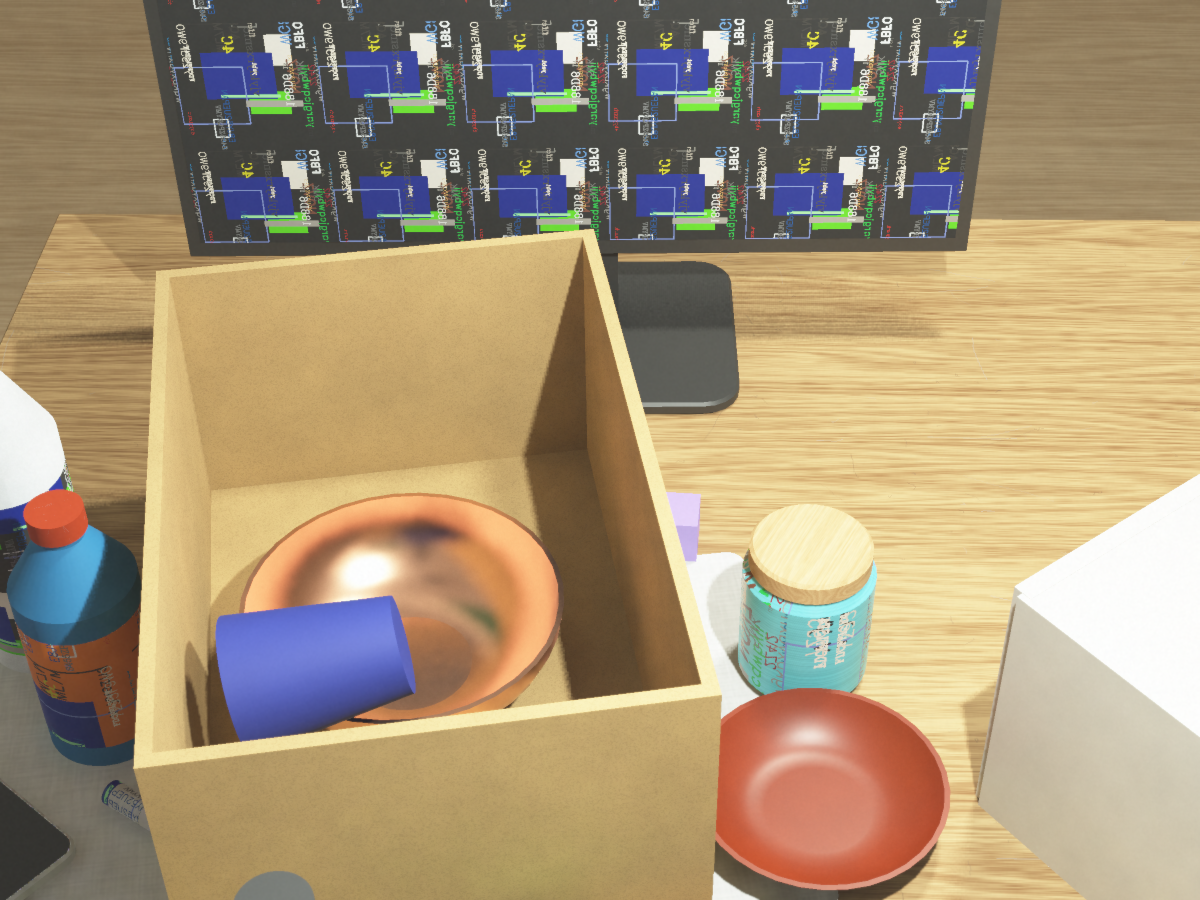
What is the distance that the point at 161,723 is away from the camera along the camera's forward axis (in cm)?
84.9

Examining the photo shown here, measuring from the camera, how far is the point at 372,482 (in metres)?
1.197

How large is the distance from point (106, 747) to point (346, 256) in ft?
1.029

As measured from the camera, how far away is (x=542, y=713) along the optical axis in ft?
2.707

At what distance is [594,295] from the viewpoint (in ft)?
3.560

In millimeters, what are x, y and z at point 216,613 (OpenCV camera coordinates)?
(-229, 98, 1109)

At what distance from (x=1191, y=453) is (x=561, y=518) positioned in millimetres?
417

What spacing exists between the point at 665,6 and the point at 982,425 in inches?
13.75

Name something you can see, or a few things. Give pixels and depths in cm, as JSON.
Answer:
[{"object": "bowl", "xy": [827, 789], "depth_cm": 100.1}]

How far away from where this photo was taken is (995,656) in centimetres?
108.1

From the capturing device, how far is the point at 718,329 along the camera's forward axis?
1309 millimetres

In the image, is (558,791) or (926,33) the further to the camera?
(926,33)

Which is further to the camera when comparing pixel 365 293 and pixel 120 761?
pixel 365 293

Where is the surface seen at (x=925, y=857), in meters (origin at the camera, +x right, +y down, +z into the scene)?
(0.171, 0.214, 0.973)

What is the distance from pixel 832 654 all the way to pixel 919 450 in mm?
246

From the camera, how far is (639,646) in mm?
1055

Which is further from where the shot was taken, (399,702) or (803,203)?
(803,203)

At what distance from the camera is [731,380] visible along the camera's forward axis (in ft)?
4.149
